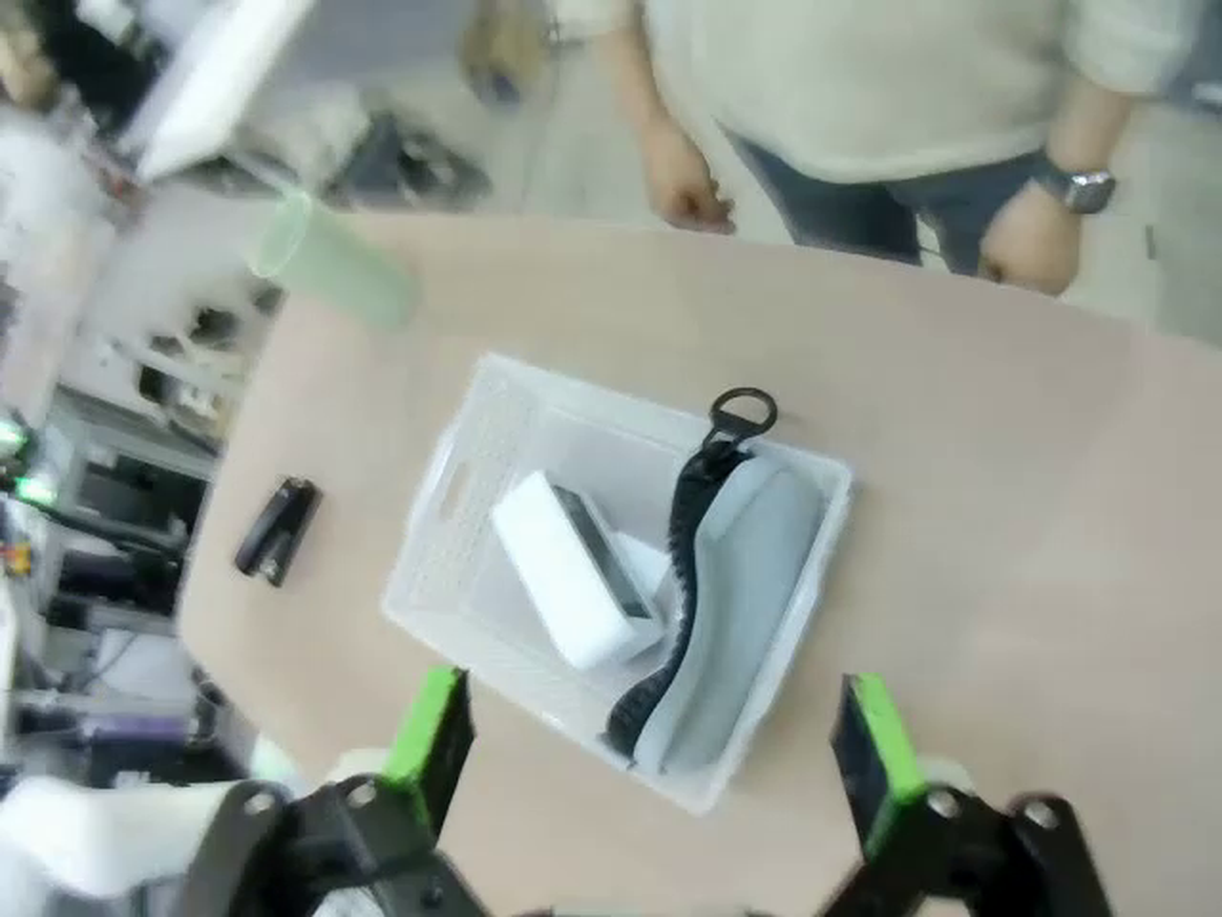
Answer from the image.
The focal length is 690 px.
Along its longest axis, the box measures 13.8 centimetres.
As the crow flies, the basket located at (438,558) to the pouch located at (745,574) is 25.5 centimetres.
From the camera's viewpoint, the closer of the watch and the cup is the watch.
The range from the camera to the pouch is 37.9 centimetres.
